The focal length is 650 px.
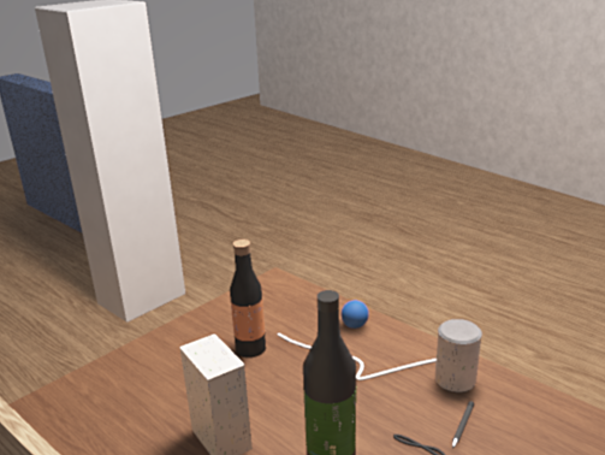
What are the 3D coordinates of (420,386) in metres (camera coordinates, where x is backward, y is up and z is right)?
(-1.139, -0.285, 0.210)

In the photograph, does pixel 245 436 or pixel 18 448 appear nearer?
pixel 18 448

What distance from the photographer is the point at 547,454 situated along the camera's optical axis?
981mm

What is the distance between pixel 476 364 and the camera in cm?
110.8

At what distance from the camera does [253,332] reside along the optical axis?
1.22 meters

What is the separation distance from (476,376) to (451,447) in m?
0.17

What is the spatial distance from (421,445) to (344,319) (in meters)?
0.35

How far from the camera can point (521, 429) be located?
1.03m

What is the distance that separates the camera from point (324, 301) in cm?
84.3

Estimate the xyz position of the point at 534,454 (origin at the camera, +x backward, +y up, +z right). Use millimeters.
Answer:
(-982, -352, 360)

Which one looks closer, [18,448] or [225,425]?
[18,448]

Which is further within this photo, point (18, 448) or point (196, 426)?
point (196, 426)

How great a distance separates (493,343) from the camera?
2677 mm

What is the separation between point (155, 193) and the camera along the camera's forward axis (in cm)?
285.8

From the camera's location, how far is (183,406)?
1.12m

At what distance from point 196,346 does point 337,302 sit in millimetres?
266

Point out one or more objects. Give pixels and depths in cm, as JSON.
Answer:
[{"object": "bottle", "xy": [330, 397], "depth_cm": 88.0}]

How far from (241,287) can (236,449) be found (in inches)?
11.76
